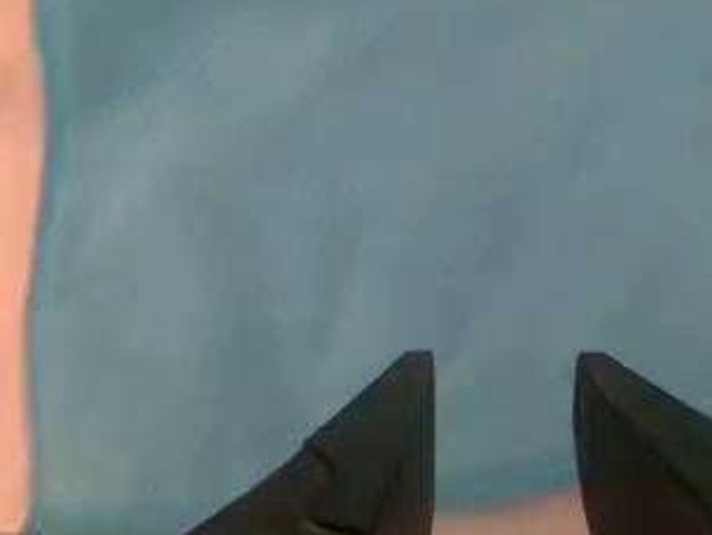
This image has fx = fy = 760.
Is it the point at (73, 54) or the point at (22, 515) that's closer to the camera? The closer one is the point at (22, 515).
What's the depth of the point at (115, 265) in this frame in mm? The point at (115, 265) sits about 187 mm away.
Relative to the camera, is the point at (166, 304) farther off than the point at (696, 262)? yes
